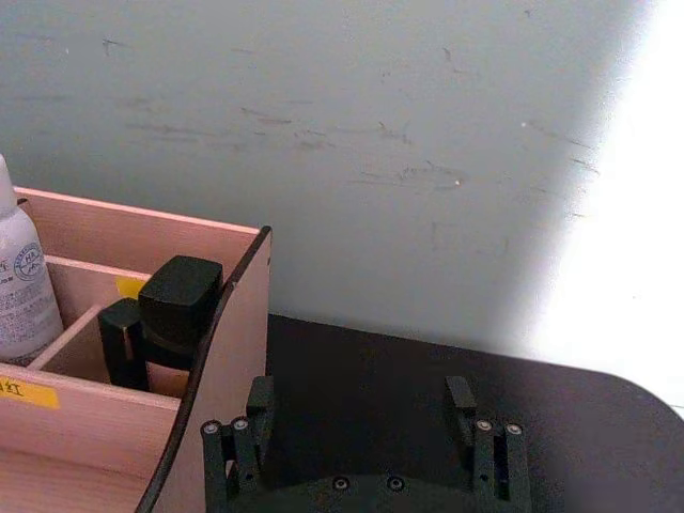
(1) Who's closer to the camera, pixel (187, 265) or pixel (526, 104)?
Solution: Pixel (187, 265)
(2) I'd like the distance from the camera to pixel (587, 253).
Solution: About 0.354 metres
(3) What distance separates pixel (57, 63) from the camera?
Solution: About 0.325 metres
(4) Give me the range from the camera to pixel (338, 106).
Solution: About 0.317 metres
(5) does pixel (622, 273) exceed 0.5 metres in distance from the camera
Solution: No
